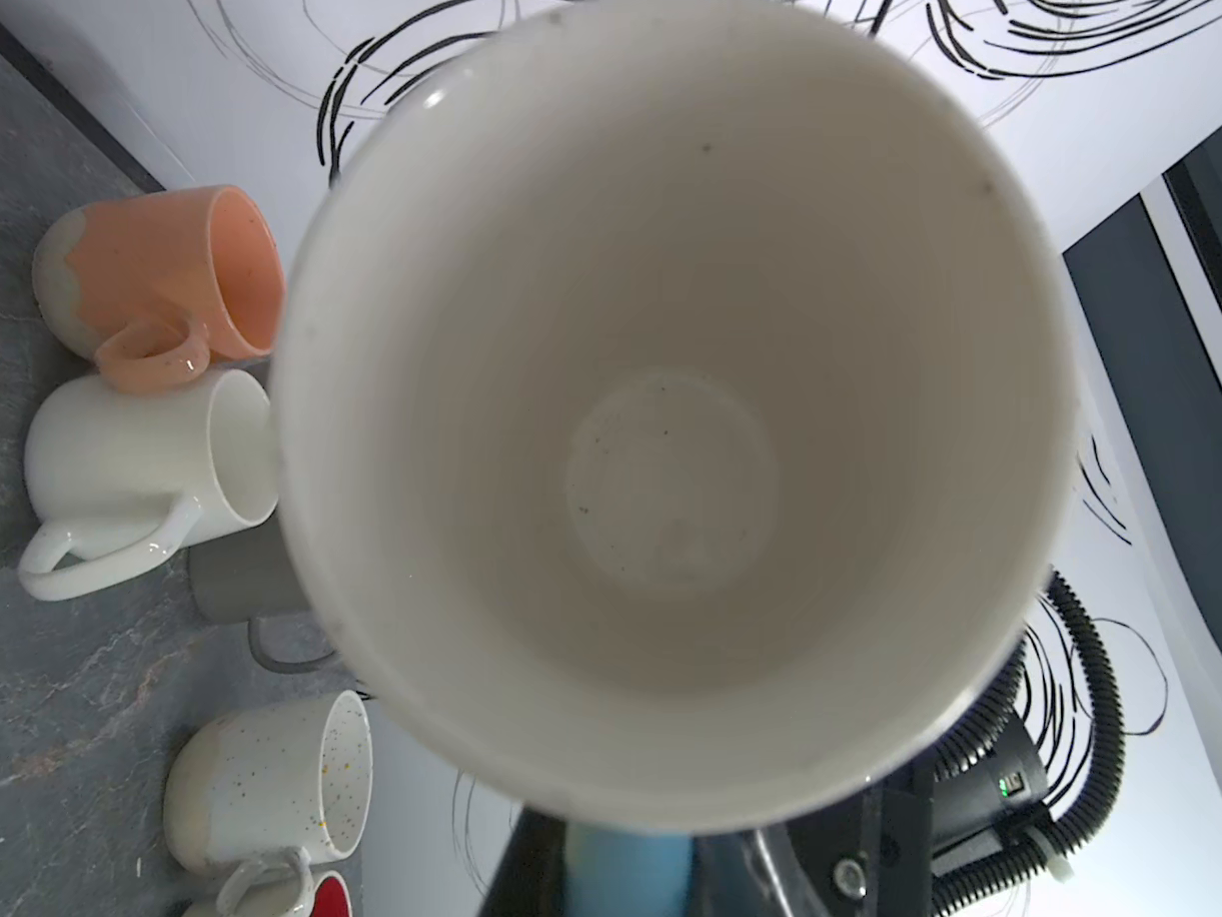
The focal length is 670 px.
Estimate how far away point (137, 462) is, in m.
0.323
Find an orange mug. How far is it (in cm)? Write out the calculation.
Location: (159, 270)
Endpoints: (137, 196), (183, 382)
Span in pixels = √((183 − 137)² + (382 − 196)²) = 192 px
Real span ≈ 10.2 cm
Depth = focal length × real span ÷ span in pixels = 670 × 10.2 ÷ 192 = 35.6 cm
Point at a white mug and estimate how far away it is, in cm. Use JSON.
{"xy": [266, 792], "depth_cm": 38.3}
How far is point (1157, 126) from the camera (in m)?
0.639
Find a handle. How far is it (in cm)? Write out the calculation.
Location: (293, 858)
Endpoints: (217, 909), (317, 884)
Span in pixels = √((317 − 217)² + (909 − 884)²) = 103 px
Real span ≈ 5.6 cm
Depth = focal length × real span ÷ span in pixels = 670 × 5.6 ÷ 103 = 36.4 cm
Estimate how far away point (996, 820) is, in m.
0.237
